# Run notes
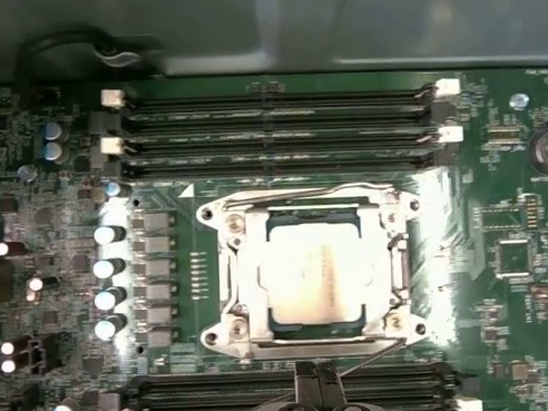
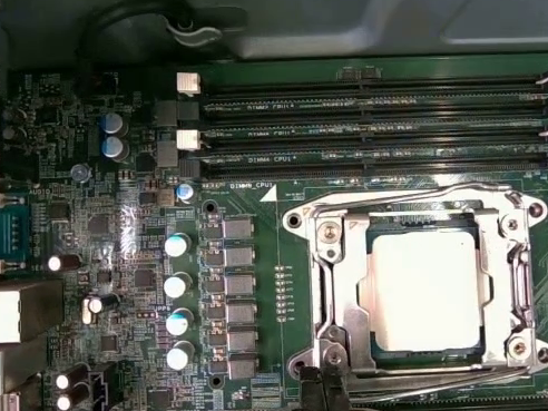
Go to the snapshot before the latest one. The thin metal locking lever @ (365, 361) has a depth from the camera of twenty centimetres.
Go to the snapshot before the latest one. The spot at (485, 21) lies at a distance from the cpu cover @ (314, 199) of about ten centimetres.
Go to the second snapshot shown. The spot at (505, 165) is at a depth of seventeen centimetres.
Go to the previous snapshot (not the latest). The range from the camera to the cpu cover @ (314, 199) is twenty centimetres.
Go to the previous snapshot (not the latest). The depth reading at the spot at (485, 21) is sixteen centimetres.
